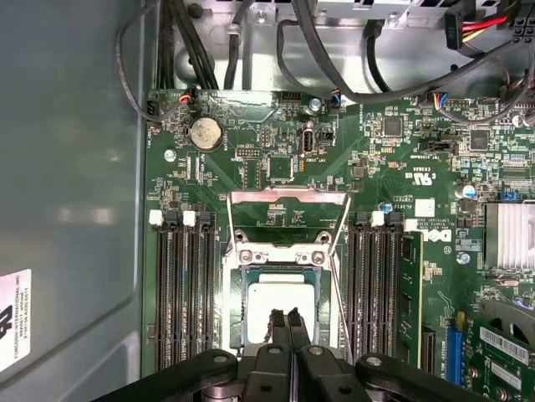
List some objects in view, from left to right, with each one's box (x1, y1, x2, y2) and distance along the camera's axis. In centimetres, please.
black cable: [115, 0, 181, 123], 17.7 cm
green expansion card: [142, 90, 535, 399], 20.6 cm
black RAM slot: [156, 229, 177, 370], 21.3 cm
black cable: [171, 2, 211, 89], 22.6 cm
black cable: [174, 0, 219, 90], 22.4 cm
black RAM slot: [174, 226, 186, 363], 21.4 cm
black RAM slot: [181, 227, 199, 358], 21.3 cm
black RAM slot: [199, 213, 215, 351], 21.4 cm
black cable: [224, 0, 255, 90], 23.0 cm
black cable: [276, 19, 330, 98], 22.2 cm
black cable: [292, 0, 532, 104], 15.6 cm
black cable: [363, 20, 391, 92], 22.5 cm
black power connector: [444, 0, 476, 50], 18.5 cm
blue connector slot: [446, 327, 462, 385], 21.0 cm
silver heatsink: [486, 203, 535, 272], 20.5 cm

